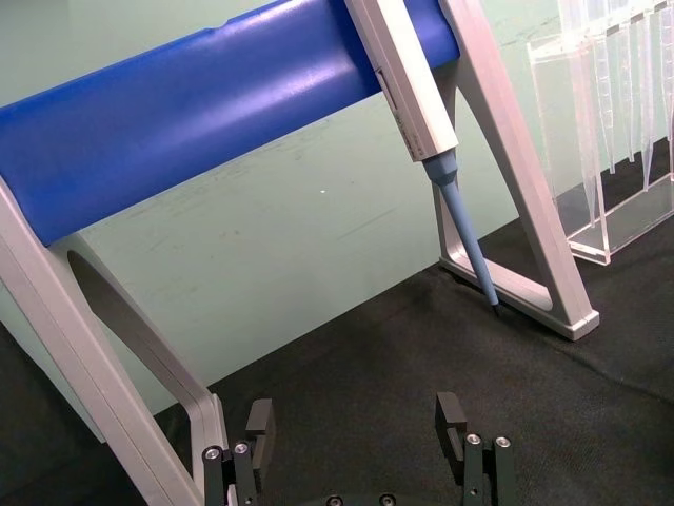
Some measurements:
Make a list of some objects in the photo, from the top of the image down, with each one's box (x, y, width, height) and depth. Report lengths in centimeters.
clear plastic pipette: [609, 0, 28, 162]; 38.5 cm
clear plastic pipette: [587, 0, 28, 174]; 30.6 cm
clear plastic pipette: [558, 0, 40, 226]; 32.8 cm
clear acrylic rack: [528, 0, 146, 265]; 33.8 cm
white pipette: [345, 0, 154, 315]; 21.4 cm
clear plastic pipette: [637, 2, 17, 189]; 35.7 cm

